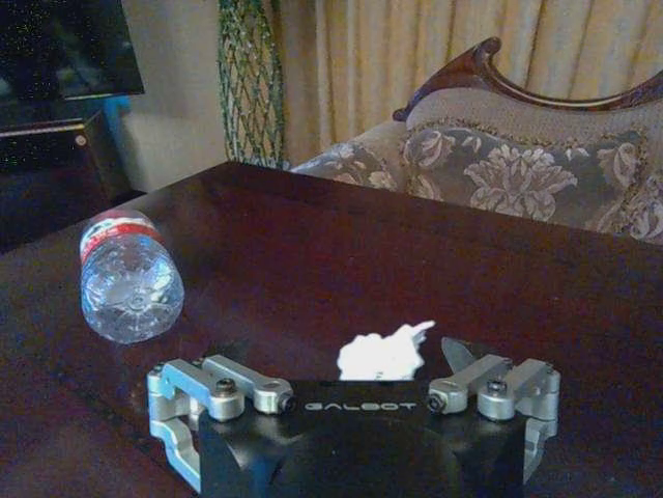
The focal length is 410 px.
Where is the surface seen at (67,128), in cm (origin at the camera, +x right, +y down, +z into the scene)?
(-120.1, -57.2, 185.5)

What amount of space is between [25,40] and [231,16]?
0.89 m

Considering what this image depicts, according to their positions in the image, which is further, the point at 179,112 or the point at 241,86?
the point at 179,112

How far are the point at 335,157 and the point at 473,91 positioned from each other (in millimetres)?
592

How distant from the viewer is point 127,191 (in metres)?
2.39

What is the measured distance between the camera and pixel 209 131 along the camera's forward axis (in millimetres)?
2736

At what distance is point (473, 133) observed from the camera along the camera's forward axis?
1.31 meters

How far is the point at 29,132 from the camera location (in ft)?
5.87

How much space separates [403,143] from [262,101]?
0.93 metres

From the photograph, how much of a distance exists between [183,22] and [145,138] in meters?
0.73

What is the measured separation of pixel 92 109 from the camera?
2.08m

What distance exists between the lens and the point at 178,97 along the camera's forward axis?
247.8cm

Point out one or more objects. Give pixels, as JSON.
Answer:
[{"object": "paper wad", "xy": [382, 354]}]

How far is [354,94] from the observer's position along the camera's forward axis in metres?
2.28

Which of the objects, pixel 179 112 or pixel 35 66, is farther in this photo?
pixel 179 112

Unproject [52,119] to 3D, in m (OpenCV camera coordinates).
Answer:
(-1.295, -0.621, 1.885)

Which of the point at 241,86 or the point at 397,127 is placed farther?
the point at 241,86

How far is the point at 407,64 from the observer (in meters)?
2.08
